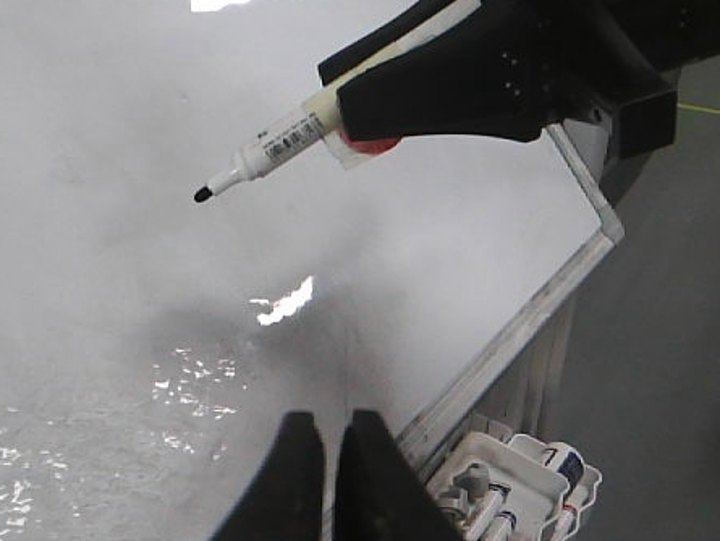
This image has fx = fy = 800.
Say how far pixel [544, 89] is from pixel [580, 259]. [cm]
approx 34.0 centimetres

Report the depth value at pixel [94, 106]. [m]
0.360 metres.

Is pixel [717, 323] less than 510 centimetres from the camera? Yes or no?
Yes

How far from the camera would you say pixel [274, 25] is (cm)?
About 46.7 centimetres from the camera.

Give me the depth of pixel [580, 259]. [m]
The camera is 0.611 metres from pixel [580, 259].

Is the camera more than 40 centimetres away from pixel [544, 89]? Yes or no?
No

